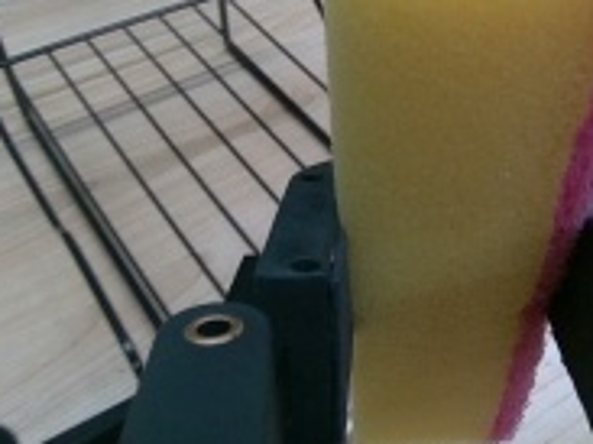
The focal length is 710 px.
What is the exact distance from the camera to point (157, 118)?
0.341m

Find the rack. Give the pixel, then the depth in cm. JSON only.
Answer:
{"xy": [134, 95], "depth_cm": 35.0}

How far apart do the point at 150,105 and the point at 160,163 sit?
0.041 m

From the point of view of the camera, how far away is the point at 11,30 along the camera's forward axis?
1.278 feet

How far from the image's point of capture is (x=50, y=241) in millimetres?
294

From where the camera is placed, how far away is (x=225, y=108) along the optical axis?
0.345 meters

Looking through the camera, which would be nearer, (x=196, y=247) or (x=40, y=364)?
(x=40, y=364)

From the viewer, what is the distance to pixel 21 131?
0.338 meters

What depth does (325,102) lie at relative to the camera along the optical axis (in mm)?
346

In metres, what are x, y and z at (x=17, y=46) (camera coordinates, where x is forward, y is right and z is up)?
(0.380, -0.143, 0.092)

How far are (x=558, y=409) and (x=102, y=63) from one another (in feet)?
0.898

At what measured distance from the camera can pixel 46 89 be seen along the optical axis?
0.357 metres

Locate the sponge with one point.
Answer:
[474,34]

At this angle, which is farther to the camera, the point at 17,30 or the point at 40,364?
the point at 17,30

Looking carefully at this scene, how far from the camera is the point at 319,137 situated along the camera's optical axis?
32.9 centimetres

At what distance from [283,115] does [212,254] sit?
8.7 cm

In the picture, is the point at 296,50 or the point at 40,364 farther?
the point at 296,50

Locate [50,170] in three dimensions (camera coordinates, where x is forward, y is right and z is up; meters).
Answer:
(0.321, -0.106, 0.023)

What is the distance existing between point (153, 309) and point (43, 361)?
0.131 ft
